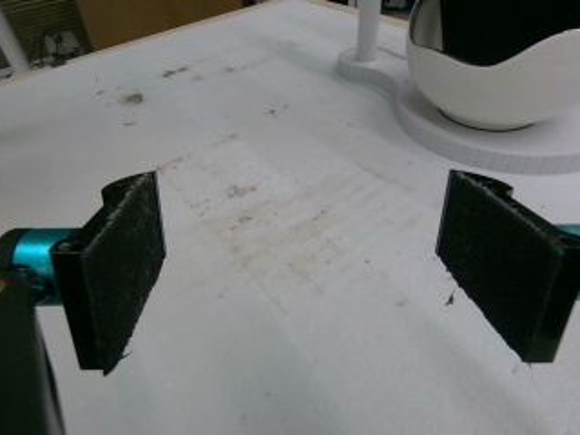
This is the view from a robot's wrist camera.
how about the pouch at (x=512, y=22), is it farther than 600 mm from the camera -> No.
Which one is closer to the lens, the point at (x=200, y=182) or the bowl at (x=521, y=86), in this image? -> The bowl at (x=521, y=86) sits closer.
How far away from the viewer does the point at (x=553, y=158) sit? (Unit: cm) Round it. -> Close to 27 cm.
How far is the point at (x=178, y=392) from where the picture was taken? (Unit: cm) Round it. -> Its depth is about 17 cm.
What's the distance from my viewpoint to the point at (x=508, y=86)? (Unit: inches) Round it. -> It's 10 in away.
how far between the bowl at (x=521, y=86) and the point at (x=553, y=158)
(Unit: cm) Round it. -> Roughly 6 cm.
